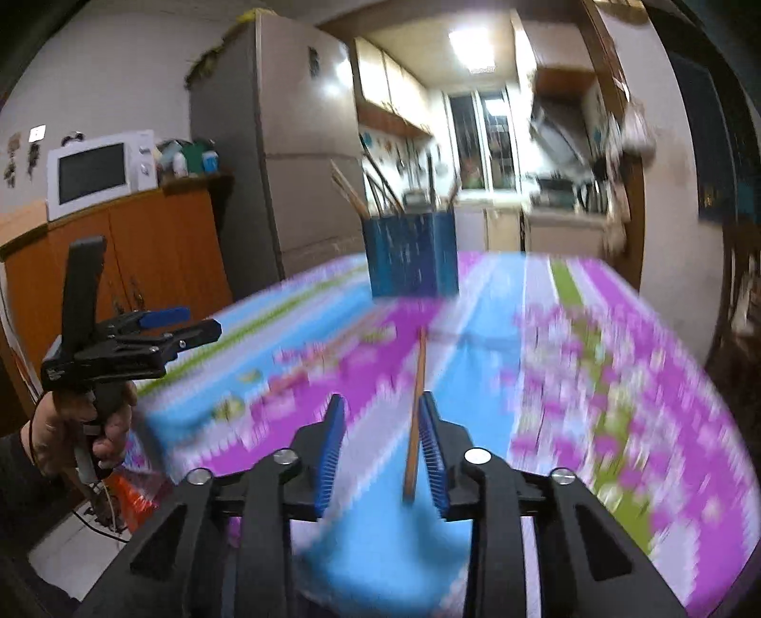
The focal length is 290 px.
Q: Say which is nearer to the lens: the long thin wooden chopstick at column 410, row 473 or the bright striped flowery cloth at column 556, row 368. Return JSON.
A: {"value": "long thin wooden chopstick"}
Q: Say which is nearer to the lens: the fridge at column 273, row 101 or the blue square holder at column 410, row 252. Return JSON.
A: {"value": "blue square holder"}
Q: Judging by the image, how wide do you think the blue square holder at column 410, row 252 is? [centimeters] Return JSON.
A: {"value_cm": 13.7}
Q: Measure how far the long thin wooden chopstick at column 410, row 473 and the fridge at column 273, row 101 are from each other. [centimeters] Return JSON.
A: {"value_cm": 109.7}
